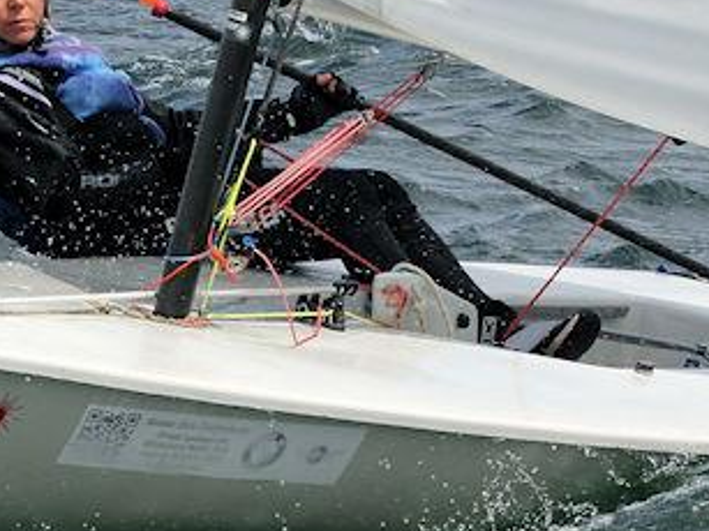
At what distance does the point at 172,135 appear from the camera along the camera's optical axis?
10.8 metres

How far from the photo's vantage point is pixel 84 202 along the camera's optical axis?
10223 millimetres

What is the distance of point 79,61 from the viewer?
10404mm

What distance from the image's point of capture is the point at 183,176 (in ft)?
34.9

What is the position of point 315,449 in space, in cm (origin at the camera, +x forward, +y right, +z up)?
(893, -7, -31)

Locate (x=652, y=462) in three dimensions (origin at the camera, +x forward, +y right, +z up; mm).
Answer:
(9304, 520, -345)

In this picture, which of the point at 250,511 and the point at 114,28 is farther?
the point at 114,28

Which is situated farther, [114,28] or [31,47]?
[114,28]

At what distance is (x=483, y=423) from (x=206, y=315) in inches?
33.9

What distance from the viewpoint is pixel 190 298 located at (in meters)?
9.60

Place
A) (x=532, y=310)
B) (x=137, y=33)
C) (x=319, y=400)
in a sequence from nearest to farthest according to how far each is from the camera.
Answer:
(x=319, y=400) < (x=532, y=310) < (x=137, y=33)

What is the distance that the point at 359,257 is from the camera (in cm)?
1058

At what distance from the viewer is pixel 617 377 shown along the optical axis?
9.79 meters

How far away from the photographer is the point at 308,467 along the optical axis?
8980mm

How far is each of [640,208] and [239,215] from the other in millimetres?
7385

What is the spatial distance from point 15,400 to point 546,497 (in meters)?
1.10

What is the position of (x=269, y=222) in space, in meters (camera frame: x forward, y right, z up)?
(10.65, -0.17, 0.09)

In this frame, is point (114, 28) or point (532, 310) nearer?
point (532, 310)

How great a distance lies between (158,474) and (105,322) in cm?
48

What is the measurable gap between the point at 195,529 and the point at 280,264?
6.40ft

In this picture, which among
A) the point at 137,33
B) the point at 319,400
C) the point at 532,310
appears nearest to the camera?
the point at 319,400

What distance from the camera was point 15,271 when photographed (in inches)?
396

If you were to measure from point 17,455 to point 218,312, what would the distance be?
1246 mm
